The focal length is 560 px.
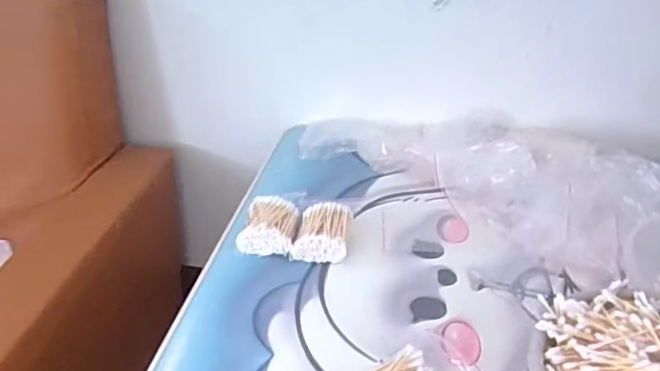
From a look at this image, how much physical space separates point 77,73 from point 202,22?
214mm

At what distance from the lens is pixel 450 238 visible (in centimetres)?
66.0

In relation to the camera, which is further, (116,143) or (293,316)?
(116,143)

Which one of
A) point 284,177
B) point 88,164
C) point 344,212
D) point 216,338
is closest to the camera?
point 216,338

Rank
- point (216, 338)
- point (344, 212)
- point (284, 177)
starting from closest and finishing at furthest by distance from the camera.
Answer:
1. point (216, 338)
2. point (344, 212)
3. point (284, 177)

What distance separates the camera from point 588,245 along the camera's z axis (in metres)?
0.622

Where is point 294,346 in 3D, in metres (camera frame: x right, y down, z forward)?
(-0.034, 0.151, 0.529)

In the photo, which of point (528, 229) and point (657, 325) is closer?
point (657, 325)

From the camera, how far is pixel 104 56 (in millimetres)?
867

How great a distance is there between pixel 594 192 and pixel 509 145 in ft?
0.385

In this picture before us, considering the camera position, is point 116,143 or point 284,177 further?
point 116,143

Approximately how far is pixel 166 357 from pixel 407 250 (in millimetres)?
281

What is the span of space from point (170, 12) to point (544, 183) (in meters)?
0.614

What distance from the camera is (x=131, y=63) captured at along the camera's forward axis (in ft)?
2.987

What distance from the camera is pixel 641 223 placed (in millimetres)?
640

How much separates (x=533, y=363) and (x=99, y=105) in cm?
72.0

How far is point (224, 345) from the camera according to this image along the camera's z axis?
0.530 meters

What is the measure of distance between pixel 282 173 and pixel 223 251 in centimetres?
18.5

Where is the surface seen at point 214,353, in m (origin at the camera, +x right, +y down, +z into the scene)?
(-0.107, 0.156, 0.523)

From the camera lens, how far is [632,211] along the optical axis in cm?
64.9

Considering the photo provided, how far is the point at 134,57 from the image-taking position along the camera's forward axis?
35.68 inches

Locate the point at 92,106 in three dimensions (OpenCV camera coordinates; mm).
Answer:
(-361, -120, 857)

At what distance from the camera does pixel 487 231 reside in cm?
66.5
